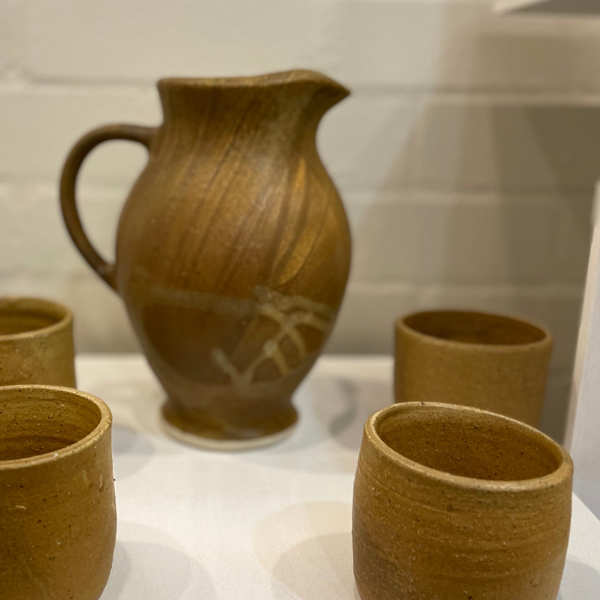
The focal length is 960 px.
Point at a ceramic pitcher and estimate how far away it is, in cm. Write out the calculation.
Pixel: (227, 248)
Edges: (227, 446), (229, 79)
Span in pixels = √((229 - 227)² + (446 - 79)²) = 367 px
True span ≈ 20.1 cm
Depth = focal length × true span / span in pixels = 960 × 20.1 / 367 = 52.6 cm
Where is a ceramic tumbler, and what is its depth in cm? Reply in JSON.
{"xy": [8, 511], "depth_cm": 38.1}
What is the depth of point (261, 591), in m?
0.441
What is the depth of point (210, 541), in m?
0.475
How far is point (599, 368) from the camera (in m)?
0.510
